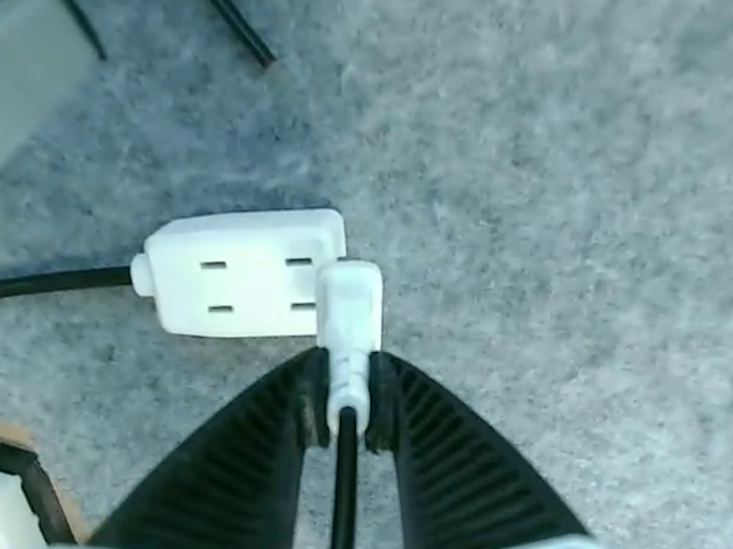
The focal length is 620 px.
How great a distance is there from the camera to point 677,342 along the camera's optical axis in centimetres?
17.3

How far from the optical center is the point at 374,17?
15.5 cm

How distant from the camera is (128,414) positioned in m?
0.200

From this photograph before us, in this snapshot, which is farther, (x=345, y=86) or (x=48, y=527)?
(x=48, y=527)

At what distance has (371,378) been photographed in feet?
0.415

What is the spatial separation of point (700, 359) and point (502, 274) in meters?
0.063

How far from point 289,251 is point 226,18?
6.0 centimetres

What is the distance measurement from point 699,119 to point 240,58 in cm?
11.9

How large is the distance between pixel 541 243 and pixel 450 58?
5.5 cm

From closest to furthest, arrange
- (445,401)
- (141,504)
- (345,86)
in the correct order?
(141,504)
(445,401)
(345,86)

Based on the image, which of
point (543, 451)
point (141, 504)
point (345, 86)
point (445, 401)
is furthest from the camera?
point (543, 451)

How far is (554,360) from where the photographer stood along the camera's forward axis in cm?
17.9

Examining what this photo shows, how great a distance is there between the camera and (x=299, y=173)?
0.169 metres

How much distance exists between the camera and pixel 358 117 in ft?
0.535

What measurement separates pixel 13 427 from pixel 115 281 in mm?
66

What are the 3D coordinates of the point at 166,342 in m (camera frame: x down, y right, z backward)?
(0.021, -0.060, -0.191)

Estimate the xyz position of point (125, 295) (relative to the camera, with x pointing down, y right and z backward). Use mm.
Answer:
(6, -71, -187)

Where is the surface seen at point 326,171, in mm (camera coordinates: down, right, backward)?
(-28, -11, -168)

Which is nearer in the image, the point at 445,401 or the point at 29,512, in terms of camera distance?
the point at 445,401

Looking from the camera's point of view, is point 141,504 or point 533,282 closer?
point 141,504

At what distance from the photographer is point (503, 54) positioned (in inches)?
6.08

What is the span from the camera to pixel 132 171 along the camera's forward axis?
0.569 ft

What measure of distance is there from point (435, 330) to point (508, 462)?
0.277ft
